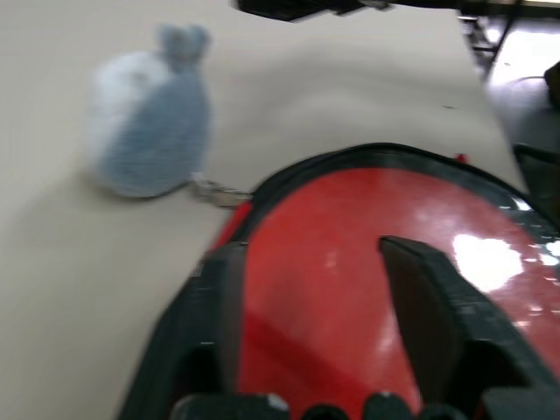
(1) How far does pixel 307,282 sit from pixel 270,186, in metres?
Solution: About 0.062 metres.
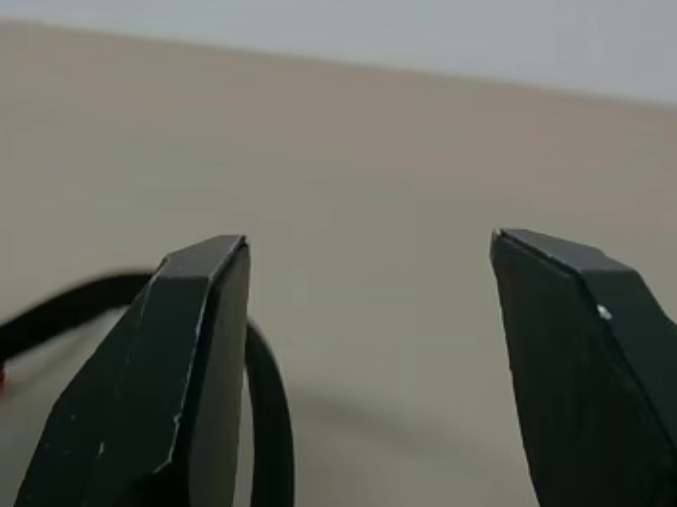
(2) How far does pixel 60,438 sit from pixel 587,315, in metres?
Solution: About 0.049 metres.
